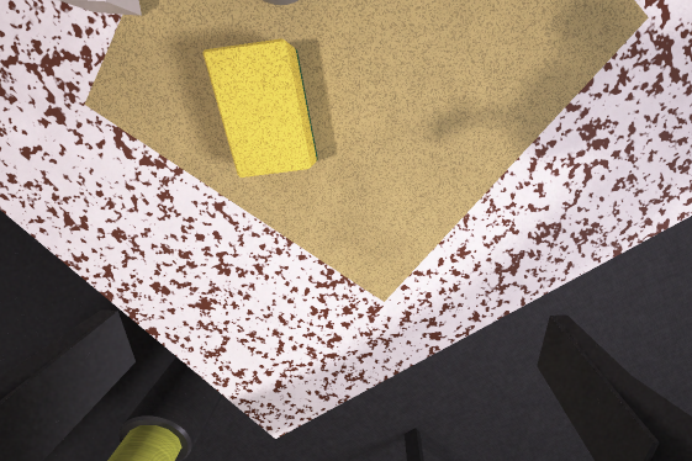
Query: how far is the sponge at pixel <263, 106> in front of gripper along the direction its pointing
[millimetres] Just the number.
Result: 189
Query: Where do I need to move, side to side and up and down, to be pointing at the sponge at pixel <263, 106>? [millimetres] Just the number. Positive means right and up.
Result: [-76, 54]
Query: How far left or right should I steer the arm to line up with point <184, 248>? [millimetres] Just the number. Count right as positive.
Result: -189
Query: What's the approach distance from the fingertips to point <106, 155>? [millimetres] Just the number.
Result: 226
